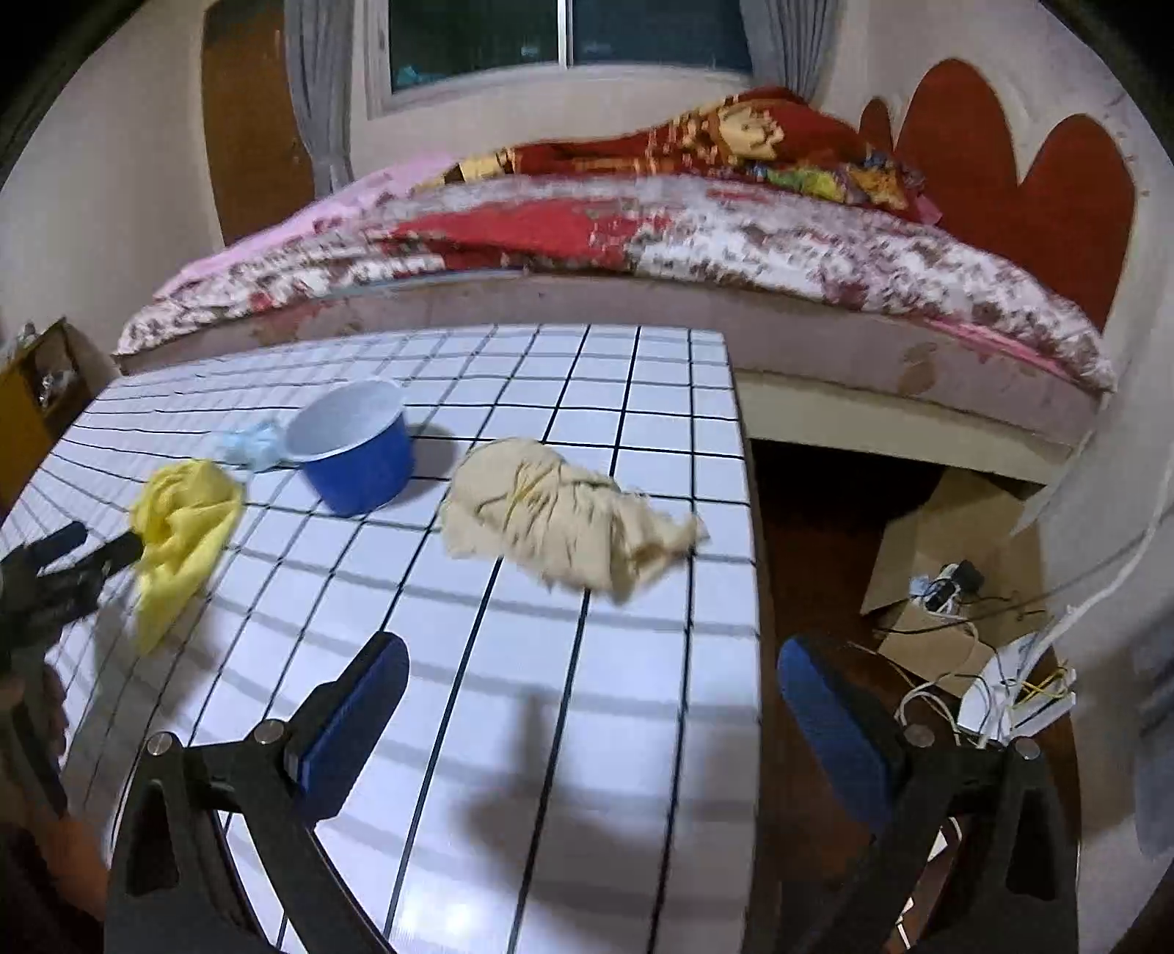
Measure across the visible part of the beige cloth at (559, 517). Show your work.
Actual size ≈ 12.6 cm
Opposite edges: (449, 484), (687, 555)
Apparent size = √((687 − 449)² + (555 − 484)²) = 248 px
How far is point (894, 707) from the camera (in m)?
0.534
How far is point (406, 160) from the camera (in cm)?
124.3
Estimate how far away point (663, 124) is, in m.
1.267
